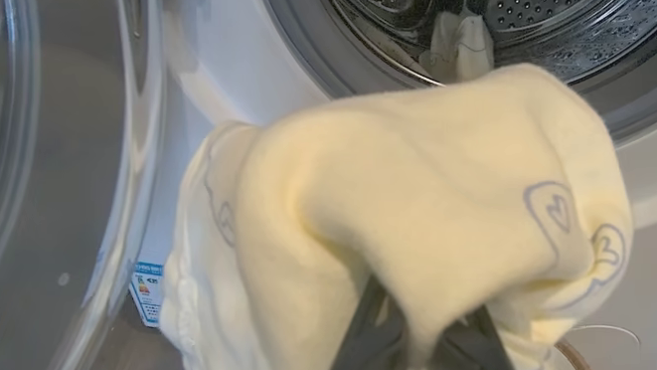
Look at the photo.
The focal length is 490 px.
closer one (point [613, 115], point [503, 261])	point [503, 261]
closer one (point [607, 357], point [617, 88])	point [617, 88]
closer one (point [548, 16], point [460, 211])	point [460, 211]
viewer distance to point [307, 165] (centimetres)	9.5
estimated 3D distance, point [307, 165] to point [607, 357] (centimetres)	53.8
